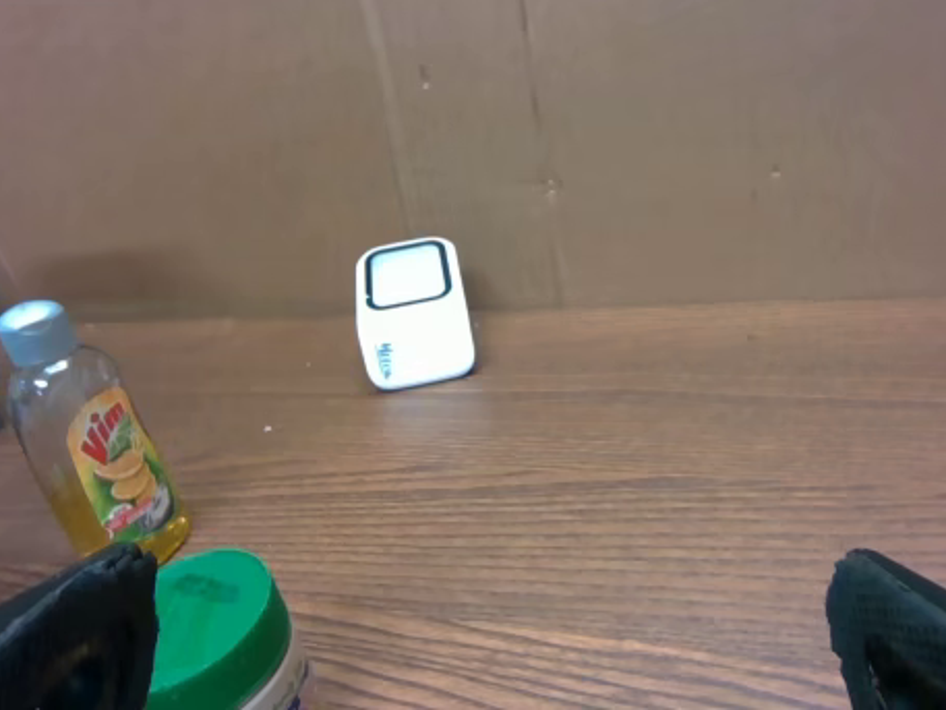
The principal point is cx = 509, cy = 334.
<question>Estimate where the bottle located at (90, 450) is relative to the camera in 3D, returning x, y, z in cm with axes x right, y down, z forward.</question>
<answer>(-23.1, 6.4, 36.6)</answer>
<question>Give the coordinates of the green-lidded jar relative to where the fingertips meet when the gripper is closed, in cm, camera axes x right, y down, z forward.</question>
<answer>(-9.3, 7.8, 13.1)</answer>
